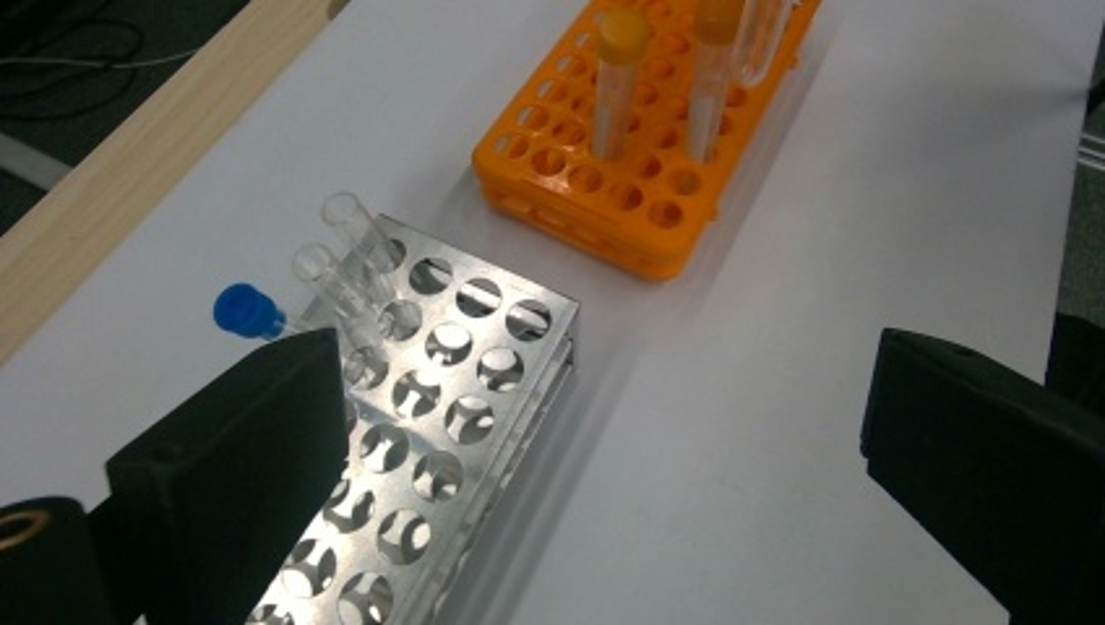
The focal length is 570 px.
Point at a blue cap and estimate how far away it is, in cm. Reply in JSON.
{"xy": [251, 319], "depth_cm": 18.0}
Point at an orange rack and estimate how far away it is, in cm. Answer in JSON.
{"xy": [626, 207], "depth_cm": 29.7}
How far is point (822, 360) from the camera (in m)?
0.299
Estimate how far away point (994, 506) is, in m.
0.071
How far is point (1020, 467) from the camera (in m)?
0.067
